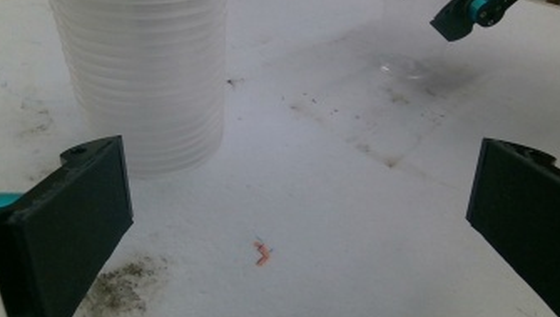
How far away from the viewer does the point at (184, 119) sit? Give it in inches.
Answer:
6.4 inches
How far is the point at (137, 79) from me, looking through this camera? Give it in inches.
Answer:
5.5 inches
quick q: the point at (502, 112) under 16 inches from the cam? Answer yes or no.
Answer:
yes
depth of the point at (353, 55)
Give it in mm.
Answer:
305 millimeters
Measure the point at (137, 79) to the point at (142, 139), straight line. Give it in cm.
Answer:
2.9 centimeters
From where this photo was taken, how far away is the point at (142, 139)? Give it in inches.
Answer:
6.2 inches
